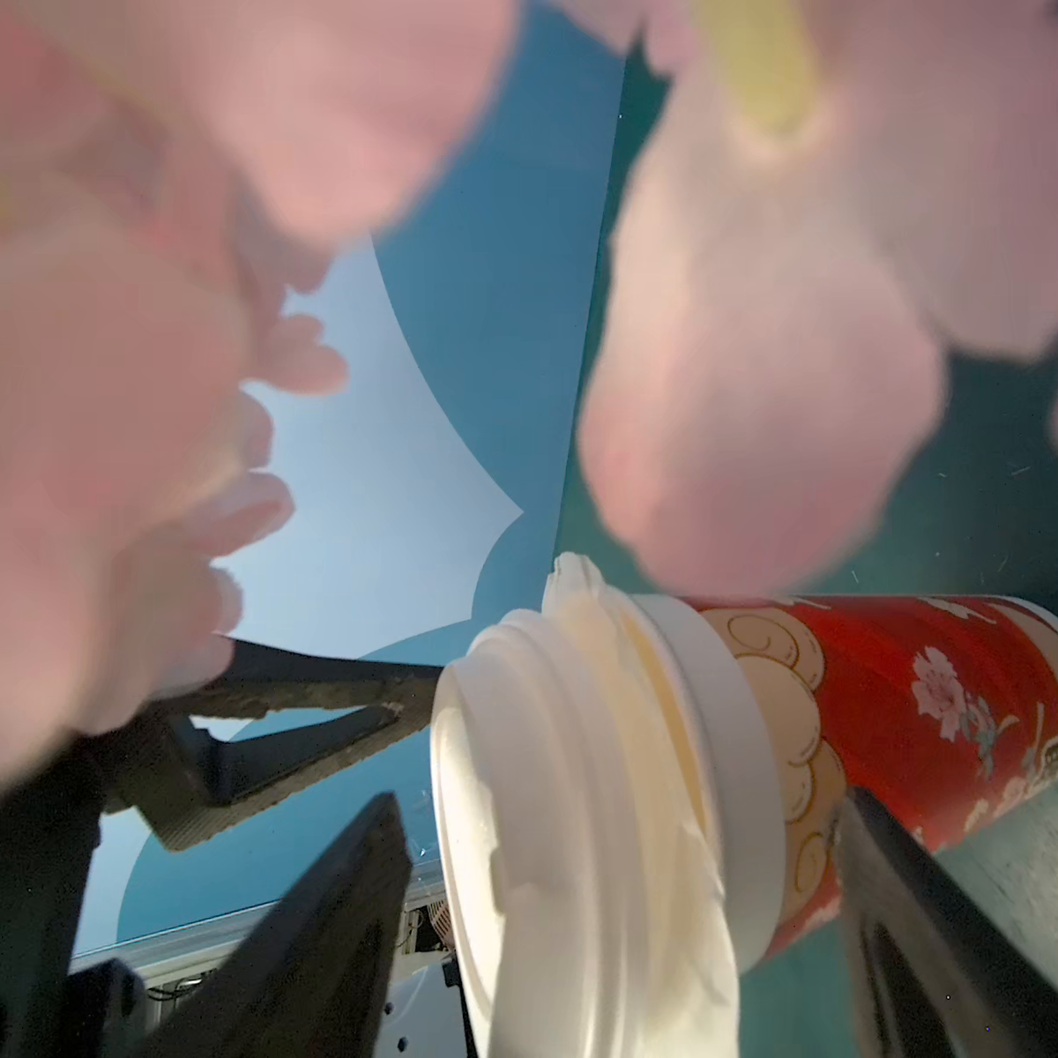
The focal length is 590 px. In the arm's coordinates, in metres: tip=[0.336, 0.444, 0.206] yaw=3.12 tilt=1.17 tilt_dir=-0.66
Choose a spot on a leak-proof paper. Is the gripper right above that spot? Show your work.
Leak-proof paper: pixel (644, 678)
Where the gripper would land: (671, 834)
Error right in the image ≈ -0.008 m
Error up in the image ≈ 0.023 m
Image right, in the arm's axes = (cos(yaw), sin(yaw)) = (cos(3.12), sin(3.12)) = (-1.000, 0.022)
Image up, in the arm's axes = (-sin(yaw), cos(yaw)) = (-0.022, -1.000)
Move = error right × image right + error up × image up = -0.008 × (-1.000, 0.022) + 0.023 × (-0.022, -1.000) = (0.007, -0.023) m
Target = tip + move = (0.336, 0.444) + (0.007, -0.023) = (0.343, 0.421) m
Distance to move = √(0.007² + (-0.023)²) = 0.024 m
Lined up (within 0.02 m)? 0.024 ≥ 0.02, so no
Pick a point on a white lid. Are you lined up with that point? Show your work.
White lid: pixel (517, 823)
Where the gripper would land: (671, 834)
Error right in the image ≈ -0.010 m
Error up in the image ≈ 0.002 m
Image right, in the arm's axes = (cos(yaw), sin(yaw)) = (cos(3.12), sin(3.12)) = (-1.000, 0.022)
Image up, in the arm's axes = (-sin(yaw), cos(yaw)) = (-0.022, -1.000)
Move = error right × image right + error up × image up = -0.010 × (-1.000, 0.022) + 0.002 × (-0.022, -1.000) = (0.010, -0.002) m
Target = tip + move = (0.336, 0.444) + (0.010, -0.002) = (0.346, 0.442) m
Distance to move = √(0.010² + (-0.002)²) = 0.010 m
Lined up (within 0.02 m)? 0.010 < 0.02, so yes
